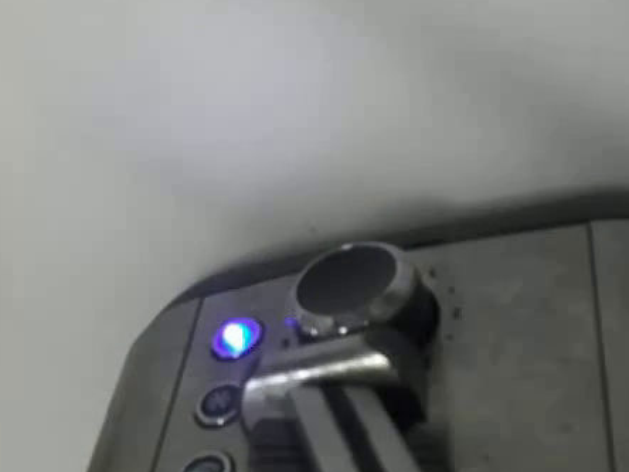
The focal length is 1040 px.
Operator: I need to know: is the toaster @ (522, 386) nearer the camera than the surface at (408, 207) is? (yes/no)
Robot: yes
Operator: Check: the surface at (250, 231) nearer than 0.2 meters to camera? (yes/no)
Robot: no
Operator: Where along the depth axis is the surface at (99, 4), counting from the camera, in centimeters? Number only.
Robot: 22.8
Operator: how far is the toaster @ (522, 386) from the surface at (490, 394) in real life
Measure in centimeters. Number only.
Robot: 0.5
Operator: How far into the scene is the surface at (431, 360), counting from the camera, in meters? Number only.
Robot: 0.181
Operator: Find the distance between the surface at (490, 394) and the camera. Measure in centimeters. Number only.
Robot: 17.1
